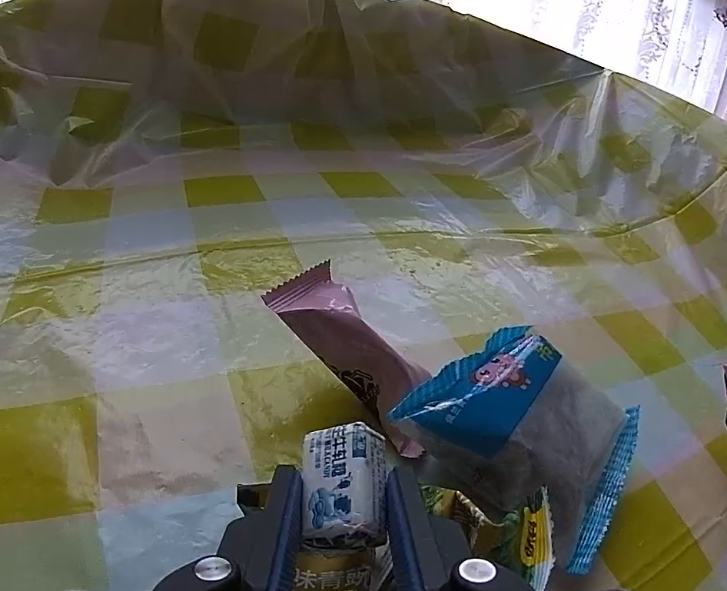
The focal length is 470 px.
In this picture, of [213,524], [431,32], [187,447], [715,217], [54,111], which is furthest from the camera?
[431,32]

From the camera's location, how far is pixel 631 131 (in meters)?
0.488

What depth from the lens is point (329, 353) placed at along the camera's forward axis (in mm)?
174

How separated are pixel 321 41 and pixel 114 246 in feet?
1.027

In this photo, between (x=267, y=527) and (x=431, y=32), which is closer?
(x=267, y=527)

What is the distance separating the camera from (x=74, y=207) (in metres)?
0.290

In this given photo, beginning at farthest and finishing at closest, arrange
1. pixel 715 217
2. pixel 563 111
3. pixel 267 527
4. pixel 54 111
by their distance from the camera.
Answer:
pixel 563 111 → pixel 715 217 → pixel 54 111 → pixel 267 527

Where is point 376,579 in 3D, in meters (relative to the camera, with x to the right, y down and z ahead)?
(0.004, 0.073, 0.107)

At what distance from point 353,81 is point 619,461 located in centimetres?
44.5

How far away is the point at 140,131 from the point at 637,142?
1.739ft

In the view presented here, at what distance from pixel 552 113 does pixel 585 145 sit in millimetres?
68

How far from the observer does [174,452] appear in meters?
0.155

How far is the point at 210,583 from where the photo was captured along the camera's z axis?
0.067 m

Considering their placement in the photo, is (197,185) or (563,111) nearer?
(197,185)

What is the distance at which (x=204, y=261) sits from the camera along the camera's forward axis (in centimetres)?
25.8

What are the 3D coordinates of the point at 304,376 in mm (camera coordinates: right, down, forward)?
(-25, 34, 197)

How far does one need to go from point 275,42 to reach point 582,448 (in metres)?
0.442

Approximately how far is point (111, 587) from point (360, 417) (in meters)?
0.113

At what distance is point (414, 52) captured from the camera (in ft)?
1.582

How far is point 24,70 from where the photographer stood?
0.304 metres

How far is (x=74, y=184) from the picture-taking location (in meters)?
0.316

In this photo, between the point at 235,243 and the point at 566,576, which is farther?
the point at 235,243

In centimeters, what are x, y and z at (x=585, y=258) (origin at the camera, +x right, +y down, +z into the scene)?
(17.7, -3.4, 35.1)
